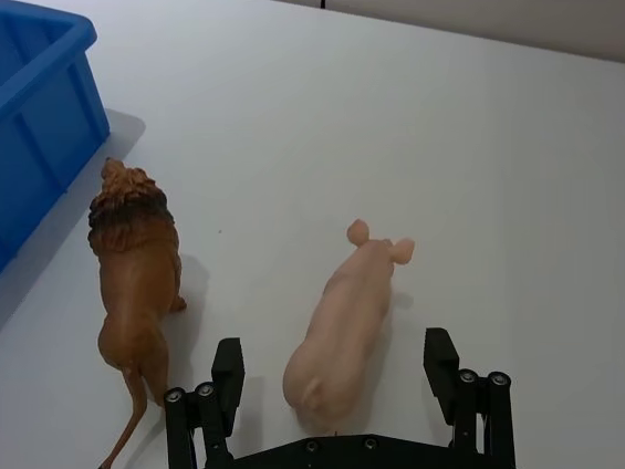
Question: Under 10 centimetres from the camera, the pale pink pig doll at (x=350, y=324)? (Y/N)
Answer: N

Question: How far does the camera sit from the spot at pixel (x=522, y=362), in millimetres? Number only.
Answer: 204

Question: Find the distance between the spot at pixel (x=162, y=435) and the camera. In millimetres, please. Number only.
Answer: 174

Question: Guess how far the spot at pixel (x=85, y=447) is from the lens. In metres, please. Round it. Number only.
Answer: 0.17

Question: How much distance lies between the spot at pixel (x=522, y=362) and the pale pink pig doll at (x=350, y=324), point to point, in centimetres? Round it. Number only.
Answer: 10

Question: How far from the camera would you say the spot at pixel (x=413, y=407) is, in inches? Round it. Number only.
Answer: 7

